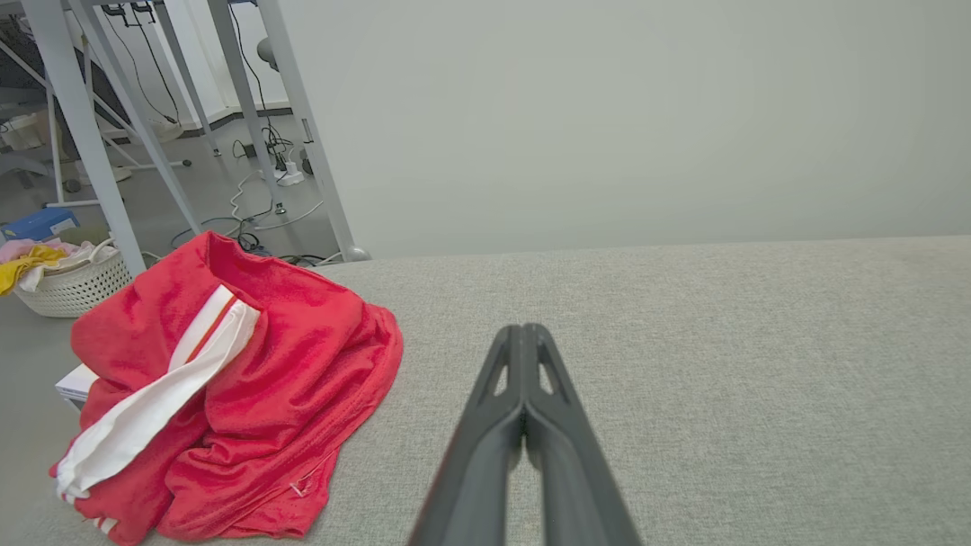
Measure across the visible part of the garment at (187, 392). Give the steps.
True size ~ 17.2 cm
Edge pixels: (72, 331), (332, 469)
Size in the image = sqrt((332 - 72)**2 + (469 - 331)**2) = 294 px
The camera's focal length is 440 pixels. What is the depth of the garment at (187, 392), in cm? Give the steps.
Distance from the camera = focal length * true size / size in the image = 440 * 17.2 / 294 = 25.7 cm
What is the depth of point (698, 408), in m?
0.269
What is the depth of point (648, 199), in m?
0.653
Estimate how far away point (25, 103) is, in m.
1.765
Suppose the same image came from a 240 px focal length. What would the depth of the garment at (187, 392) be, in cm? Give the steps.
Distance from the camera = focal length * true size / size in the image = 240 * 17.2 / 294 = 14.0 cm
